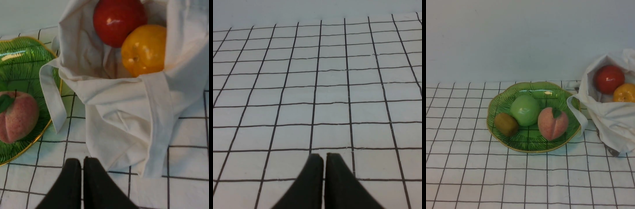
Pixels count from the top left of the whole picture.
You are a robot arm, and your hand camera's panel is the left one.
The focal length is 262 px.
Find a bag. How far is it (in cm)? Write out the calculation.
Position in the image: (128, 115)
Endpoints: (59, 46), (197, 100)
Span in the image = √((197 - 59)² + (100 - 46)²) = 148 px
Physical span ≈ 20.4 cm
Depth = focal length · physical span / span in the image = 262 · 20.4 / 148 = 36.1 cm
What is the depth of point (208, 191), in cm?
33.3
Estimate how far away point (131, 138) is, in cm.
38.4
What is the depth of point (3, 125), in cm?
37.4
